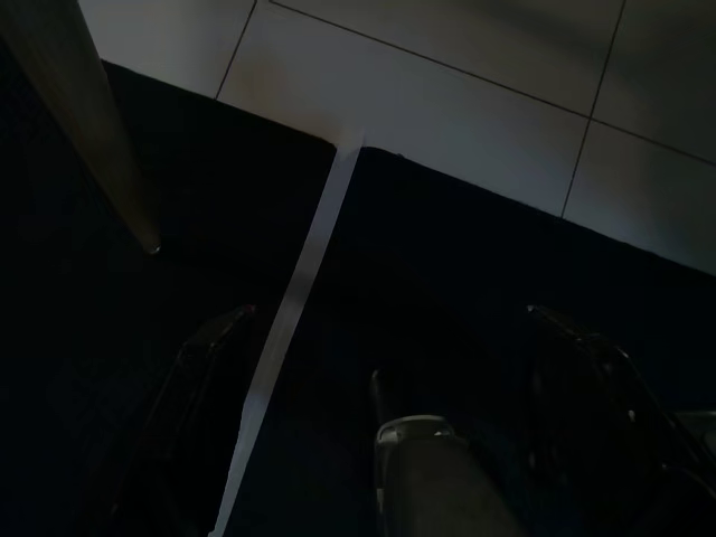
From the camera's point of view, is the point at [473, 125] more than 100 cm away?
A: No
B: Yes
A: No

What distance is the point at [547, 158] from the camera at?
A: 617 cm
B: 65 cm
C: 292 cm
D: 138 cm
B: 65 cm

How far away does the point at [232, 16] sit from the point where this was shot?
A: 89 cm
B: 44 cm
C: 31 cm
D: 62 cm
D: 62 cm

